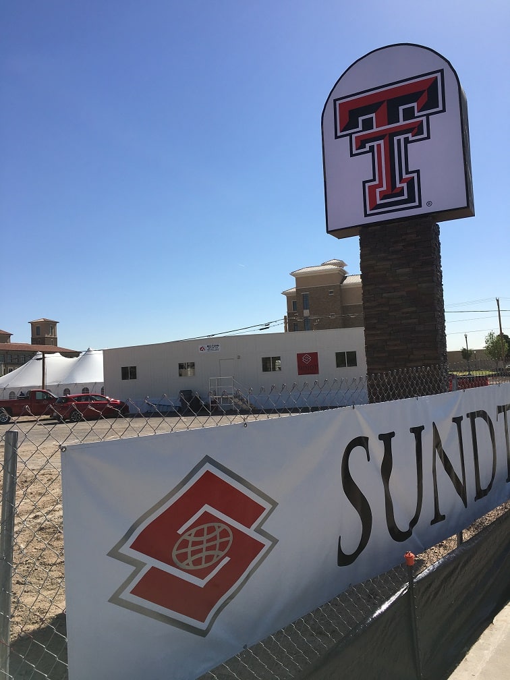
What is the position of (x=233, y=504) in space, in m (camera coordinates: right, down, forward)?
(-0.11, 0.86, 2.71)

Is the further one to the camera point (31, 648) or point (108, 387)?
point (108, 387)

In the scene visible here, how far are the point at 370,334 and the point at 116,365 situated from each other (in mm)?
29649

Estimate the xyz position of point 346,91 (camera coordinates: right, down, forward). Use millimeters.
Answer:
(1620, -4406, 9180)

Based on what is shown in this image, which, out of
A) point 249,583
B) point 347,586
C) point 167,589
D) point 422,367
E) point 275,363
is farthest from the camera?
point 275,363

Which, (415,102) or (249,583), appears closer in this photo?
(249,583)

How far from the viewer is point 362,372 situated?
1179 inches

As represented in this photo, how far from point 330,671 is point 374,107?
8629mm

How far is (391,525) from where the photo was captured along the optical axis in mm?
4105

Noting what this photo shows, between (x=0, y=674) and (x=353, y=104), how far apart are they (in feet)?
30.6

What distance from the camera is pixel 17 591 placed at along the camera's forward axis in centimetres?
508

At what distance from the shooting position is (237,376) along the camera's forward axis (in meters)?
32.2

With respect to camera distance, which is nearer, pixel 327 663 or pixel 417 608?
pixel 327 663

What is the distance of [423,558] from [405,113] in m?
6.92

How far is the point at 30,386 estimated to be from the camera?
45281mm

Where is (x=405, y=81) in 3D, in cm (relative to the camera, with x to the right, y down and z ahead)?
(253, -434, 868)

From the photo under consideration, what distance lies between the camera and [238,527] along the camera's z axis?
2.72m

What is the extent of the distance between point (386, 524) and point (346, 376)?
1029 inches

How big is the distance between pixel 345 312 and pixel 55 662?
51.0m

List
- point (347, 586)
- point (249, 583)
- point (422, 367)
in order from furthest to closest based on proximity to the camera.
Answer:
point (422, 367), point (347, 586), point (249, 583)

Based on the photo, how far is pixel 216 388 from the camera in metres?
31.7

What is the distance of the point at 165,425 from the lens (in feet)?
72.3

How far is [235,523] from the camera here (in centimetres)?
271
